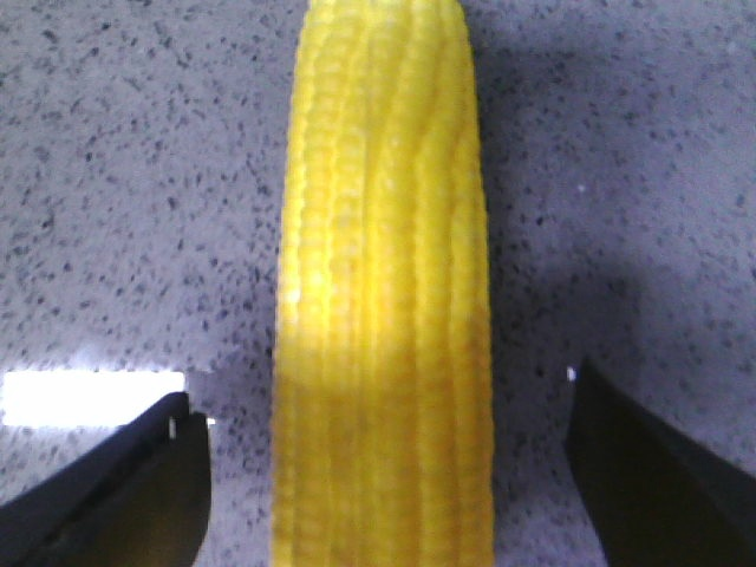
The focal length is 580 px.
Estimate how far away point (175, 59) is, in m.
0.164
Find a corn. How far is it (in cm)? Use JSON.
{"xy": [384, 425], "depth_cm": 11.6}
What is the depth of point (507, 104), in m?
0.168
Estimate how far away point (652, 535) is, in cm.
8.5
